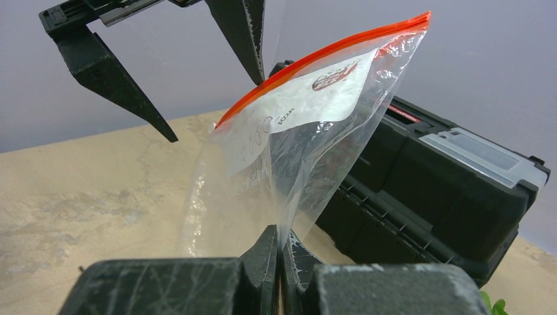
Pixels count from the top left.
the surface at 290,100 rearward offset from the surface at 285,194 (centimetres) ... 2.1
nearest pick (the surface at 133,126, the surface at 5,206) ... surface at 5,206
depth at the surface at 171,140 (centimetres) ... 21.7
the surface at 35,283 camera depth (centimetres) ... 28.9
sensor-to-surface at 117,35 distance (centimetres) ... 50.1
